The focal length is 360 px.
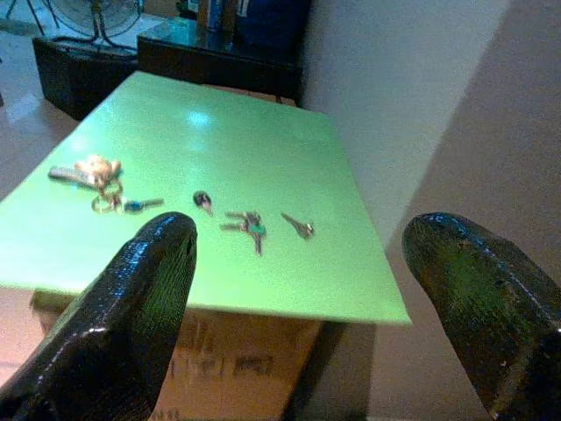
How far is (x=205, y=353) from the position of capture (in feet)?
1.330

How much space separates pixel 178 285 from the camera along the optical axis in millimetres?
85

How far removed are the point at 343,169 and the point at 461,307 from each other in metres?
0.568

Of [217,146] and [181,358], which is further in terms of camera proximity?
[217,146]

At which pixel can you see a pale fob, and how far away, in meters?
(95,176), 0.436 meters

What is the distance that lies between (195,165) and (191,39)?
79.0 cm

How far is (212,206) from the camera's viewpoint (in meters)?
0.470

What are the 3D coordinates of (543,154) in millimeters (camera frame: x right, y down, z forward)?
(266, -55, 358)

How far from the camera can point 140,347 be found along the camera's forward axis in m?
0.064

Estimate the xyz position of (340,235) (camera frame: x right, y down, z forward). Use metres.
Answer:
(0.081, 0.037, 0.485)

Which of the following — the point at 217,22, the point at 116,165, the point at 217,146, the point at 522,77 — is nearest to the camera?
the point at 522,77

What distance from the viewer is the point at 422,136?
42.2 centimetres

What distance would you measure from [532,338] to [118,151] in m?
0.554

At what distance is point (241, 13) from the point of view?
1.233m

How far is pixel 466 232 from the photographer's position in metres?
0.081

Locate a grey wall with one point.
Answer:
[394,104]

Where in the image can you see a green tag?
(259, 230)

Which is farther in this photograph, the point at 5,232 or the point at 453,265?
the point at 5,232

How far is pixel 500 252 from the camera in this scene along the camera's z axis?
7.3cm

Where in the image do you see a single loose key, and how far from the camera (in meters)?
(300, 228), 0.475 meters

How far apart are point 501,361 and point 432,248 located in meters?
0.030

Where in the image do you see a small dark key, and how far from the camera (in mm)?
[203, 201], 467 mm
